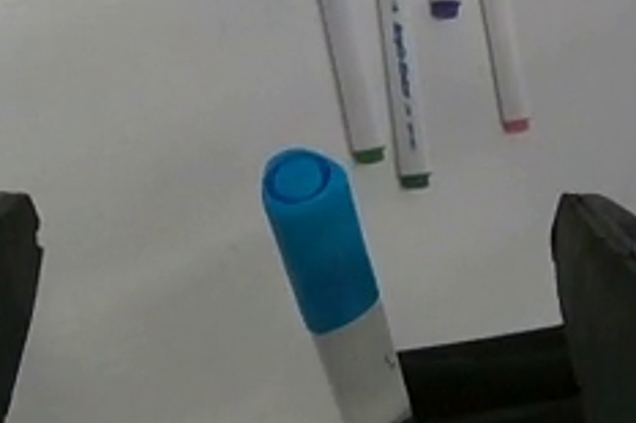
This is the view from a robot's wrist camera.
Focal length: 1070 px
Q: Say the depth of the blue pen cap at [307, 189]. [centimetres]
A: 15.0 cm
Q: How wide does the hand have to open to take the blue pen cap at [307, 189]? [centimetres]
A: 1.2 cm
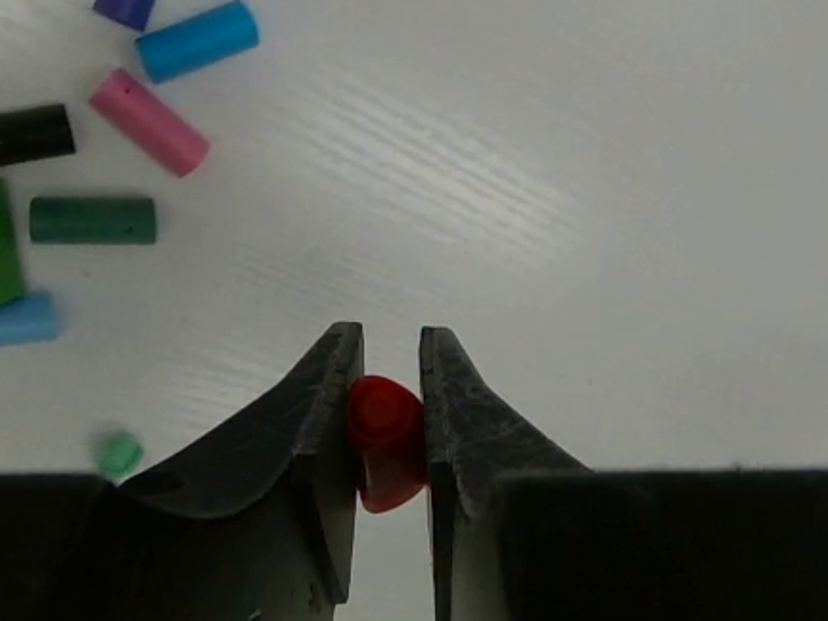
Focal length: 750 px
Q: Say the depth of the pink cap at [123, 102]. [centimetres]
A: 18.8 cm
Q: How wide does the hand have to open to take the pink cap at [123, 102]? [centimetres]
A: 1.2 cm
